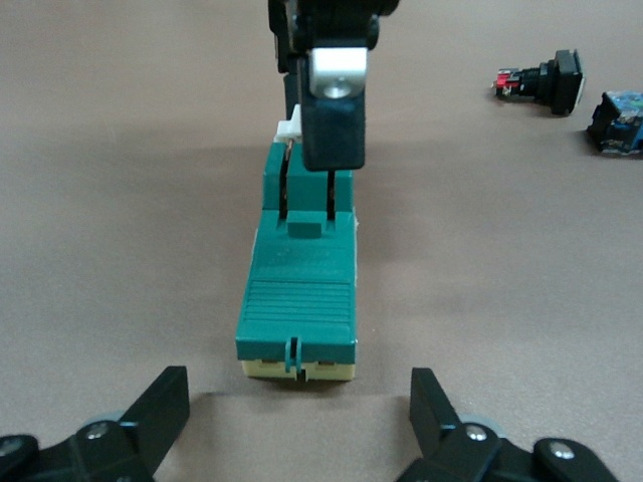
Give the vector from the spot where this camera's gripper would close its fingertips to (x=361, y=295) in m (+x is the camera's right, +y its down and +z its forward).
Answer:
(0.028, -0.038, 0.021)

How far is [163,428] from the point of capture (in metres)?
0.128

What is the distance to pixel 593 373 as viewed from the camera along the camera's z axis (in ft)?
0.513

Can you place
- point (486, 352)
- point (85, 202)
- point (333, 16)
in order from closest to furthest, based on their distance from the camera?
point (333, 16) < point (486, 352) < point (85, 202)

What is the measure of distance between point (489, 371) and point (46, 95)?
0.406m

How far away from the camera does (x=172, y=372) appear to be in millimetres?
144

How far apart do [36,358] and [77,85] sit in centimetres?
29.2

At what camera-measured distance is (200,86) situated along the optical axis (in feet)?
1.148

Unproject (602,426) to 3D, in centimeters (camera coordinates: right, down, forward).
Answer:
(10.2, 6.6, 14.2)

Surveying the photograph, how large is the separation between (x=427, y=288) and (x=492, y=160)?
0.420 feet

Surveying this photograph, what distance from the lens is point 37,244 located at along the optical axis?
0.692 feet

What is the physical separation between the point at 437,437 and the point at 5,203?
27.2 cm

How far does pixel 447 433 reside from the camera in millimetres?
113

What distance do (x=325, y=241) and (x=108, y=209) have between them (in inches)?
5.75

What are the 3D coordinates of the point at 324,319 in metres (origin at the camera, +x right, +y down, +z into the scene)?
(0.000, 0.027, 0.141)

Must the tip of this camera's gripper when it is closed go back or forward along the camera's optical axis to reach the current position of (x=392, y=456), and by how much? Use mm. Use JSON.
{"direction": "back", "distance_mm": 29}

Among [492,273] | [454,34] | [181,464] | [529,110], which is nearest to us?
[181,464]

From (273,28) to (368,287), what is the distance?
0.136m

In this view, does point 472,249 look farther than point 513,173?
No

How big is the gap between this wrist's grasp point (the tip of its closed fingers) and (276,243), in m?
0.064

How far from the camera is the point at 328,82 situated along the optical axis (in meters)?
0.119

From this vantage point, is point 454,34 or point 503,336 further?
point 454,34

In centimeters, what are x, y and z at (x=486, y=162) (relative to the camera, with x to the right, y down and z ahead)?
(11.0, -5.6, 26.2)

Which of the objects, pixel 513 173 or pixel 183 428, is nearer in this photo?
pixel 183 428

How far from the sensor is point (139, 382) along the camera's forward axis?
0.510 feet

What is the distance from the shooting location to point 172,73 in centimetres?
37.2

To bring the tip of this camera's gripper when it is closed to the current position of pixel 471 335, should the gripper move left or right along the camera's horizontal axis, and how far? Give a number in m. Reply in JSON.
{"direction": "right", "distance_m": 0.074}
